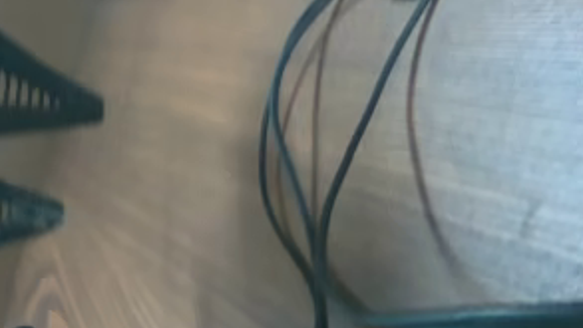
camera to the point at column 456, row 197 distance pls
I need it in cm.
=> It's about 23.0 cm away.
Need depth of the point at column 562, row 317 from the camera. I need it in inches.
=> That's 7.3 in.
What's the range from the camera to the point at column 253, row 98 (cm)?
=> That's 38.0 cm.
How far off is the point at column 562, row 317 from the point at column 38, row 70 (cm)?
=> About 23.3 cm, straight-line.
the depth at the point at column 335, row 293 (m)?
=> Close to 0.277 m.
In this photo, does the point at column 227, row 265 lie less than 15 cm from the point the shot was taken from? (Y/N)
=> N
